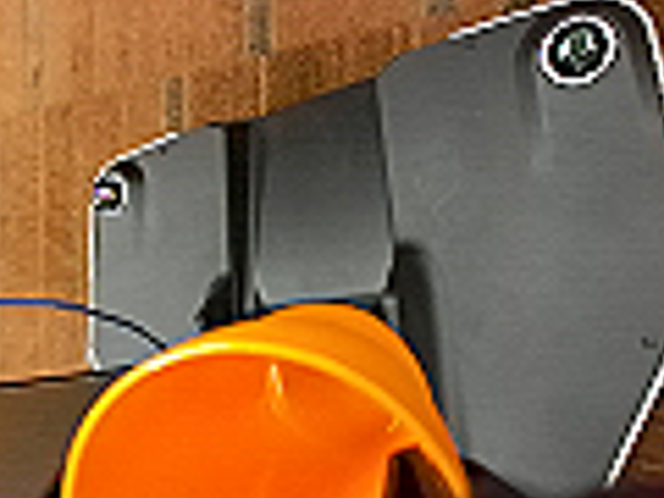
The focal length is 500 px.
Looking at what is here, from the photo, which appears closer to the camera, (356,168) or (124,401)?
(124,401)

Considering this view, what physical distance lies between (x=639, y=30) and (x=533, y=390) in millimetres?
293

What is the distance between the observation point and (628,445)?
360 millimetres

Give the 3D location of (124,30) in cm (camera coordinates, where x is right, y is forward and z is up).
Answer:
(-41.1, 101.0, 43.6)

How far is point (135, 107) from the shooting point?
995mm

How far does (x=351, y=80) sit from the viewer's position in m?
0.78

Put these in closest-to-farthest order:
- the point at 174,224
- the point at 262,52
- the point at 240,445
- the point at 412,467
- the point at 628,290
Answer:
the point at 412,467, the point at 240,445, the point at 628,290, the point at 174,224, the point at 262,52

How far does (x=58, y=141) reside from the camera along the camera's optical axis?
3.583 ft

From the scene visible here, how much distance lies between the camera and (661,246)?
14.33 inches

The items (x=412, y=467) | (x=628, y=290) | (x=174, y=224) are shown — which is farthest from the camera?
(x=174, y=224)

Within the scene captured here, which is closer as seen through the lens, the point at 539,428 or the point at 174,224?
the point at 539,428

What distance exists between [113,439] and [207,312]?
44.0cm

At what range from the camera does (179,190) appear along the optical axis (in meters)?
0.59

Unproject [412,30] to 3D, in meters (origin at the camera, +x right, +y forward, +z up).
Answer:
(0.120, 0.742, 0.327)

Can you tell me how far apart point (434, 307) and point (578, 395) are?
0.432 feet

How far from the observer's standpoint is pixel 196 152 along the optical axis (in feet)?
1.92

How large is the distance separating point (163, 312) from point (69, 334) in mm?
609

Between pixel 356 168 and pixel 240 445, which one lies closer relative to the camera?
pixel 240 445

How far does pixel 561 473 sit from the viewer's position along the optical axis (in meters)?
0.38

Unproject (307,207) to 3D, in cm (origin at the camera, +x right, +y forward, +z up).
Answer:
(-2.6, 52.8, 4.4)

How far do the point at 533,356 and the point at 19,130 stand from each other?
3.935 feet

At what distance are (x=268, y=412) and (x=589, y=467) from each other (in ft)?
1.09

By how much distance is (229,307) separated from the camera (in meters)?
0.55
